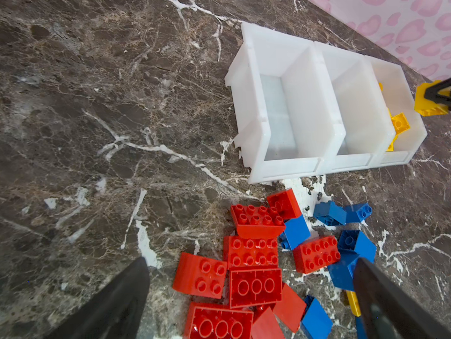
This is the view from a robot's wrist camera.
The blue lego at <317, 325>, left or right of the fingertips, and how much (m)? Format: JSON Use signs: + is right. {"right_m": 0.081}
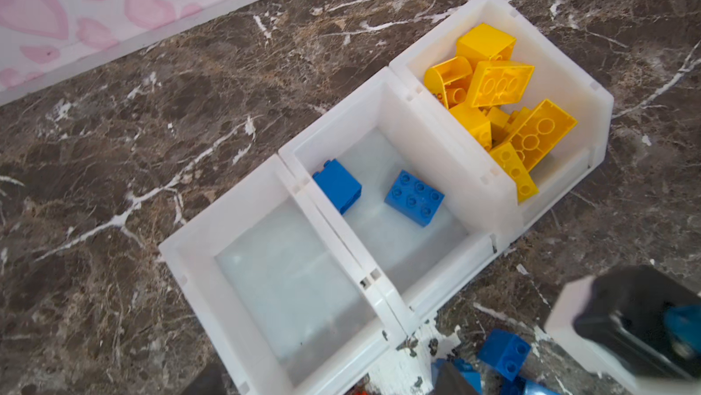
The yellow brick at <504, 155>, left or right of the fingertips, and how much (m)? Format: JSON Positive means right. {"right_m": 0.153}
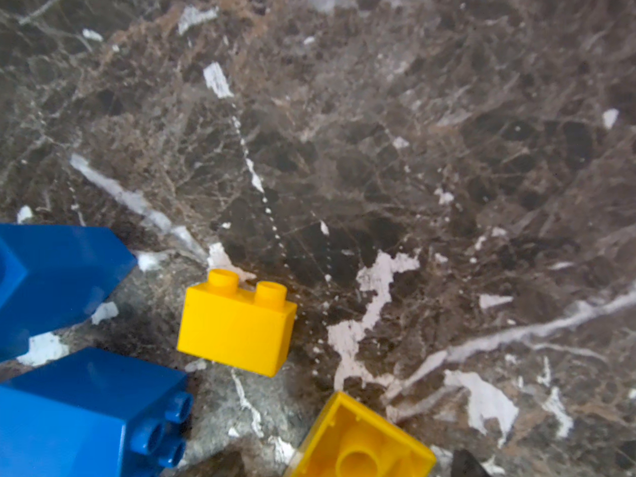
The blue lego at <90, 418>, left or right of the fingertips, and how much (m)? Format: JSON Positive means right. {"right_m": -0.071}
